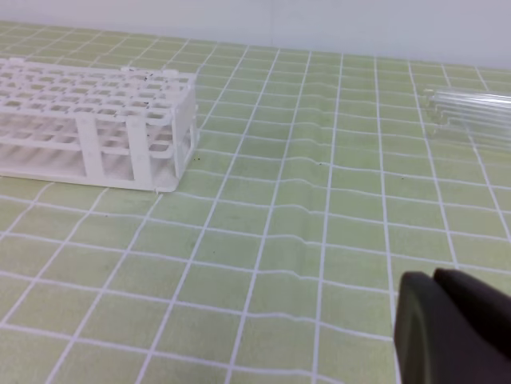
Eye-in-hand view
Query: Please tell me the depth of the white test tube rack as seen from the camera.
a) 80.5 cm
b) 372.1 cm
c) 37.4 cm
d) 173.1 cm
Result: c
